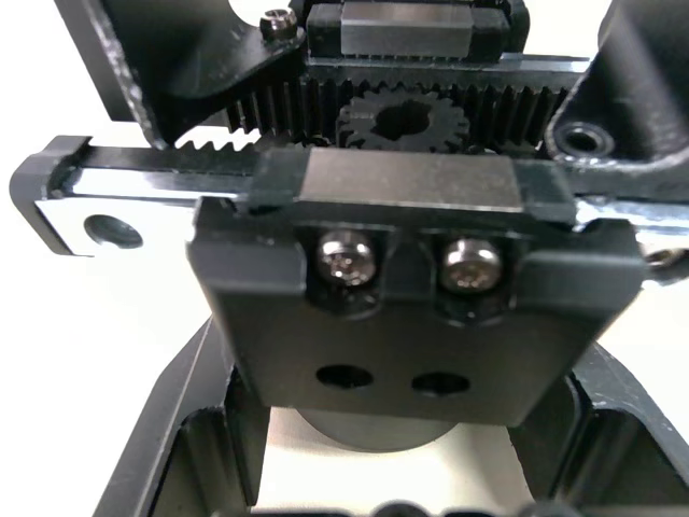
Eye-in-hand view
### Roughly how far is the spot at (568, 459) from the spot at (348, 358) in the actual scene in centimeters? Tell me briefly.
Just about 4.1 cm.

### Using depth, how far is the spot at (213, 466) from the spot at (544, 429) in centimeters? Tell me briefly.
About 5.1 cm apart.

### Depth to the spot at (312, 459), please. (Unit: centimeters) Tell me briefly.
Around 8.5 cm.

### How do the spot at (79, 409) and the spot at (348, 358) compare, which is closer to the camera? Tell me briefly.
Closer: the spot at (348, 358)

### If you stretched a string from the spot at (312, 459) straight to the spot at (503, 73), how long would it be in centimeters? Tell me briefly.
Roughly 7.8 cm in a straight line.

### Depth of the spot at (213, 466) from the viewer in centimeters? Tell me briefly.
That's 6.1 cm.

